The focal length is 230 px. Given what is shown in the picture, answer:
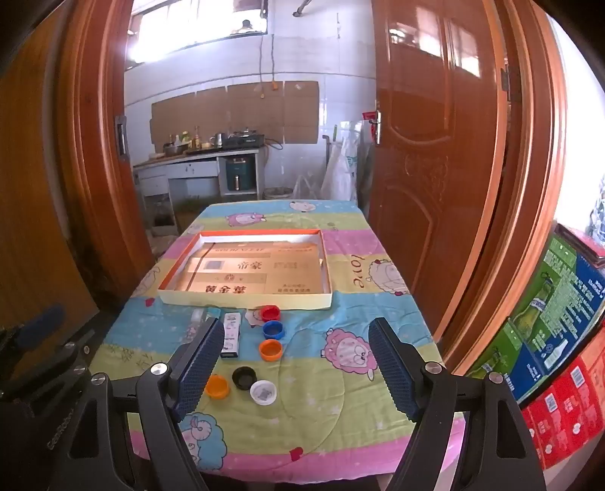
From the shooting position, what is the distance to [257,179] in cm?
182.1

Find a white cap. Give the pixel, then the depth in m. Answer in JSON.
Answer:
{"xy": [263, 392], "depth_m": 0.243}

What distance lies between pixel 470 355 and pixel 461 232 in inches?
14.93

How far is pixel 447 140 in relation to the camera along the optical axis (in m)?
0.528

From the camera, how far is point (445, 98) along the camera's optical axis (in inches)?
18.68

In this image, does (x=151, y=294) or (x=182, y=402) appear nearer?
(x=182, y=402)

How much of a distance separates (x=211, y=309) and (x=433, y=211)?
715 mm

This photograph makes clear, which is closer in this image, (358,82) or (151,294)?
(151,294)

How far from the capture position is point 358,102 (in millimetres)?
1886

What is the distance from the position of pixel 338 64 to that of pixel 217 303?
2.426 metres

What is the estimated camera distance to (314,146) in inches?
83.67

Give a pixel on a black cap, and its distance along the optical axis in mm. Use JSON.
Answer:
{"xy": [244, 377], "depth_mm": 259}

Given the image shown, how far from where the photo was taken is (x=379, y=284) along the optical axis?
1.389 ft

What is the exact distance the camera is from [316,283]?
1.379 ft

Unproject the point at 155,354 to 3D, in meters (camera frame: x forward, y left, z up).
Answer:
(0.277, 0.210, -0.141)

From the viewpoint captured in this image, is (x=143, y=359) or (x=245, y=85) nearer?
(x=143, y=359)

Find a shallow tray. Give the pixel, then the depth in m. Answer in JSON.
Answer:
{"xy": [246, 298], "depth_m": 0.356}

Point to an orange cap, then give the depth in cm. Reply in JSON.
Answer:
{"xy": [270, 349], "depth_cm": 29.8}

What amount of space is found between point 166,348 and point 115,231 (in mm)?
252

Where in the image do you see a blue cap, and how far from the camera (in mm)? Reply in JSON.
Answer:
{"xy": [273, 331], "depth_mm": 328}

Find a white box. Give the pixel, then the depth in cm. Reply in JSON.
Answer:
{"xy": [231, 334], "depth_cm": 31.3}

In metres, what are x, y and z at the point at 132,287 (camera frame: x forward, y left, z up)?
(0.402, 0.350, -0.060)

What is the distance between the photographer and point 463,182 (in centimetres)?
50.0
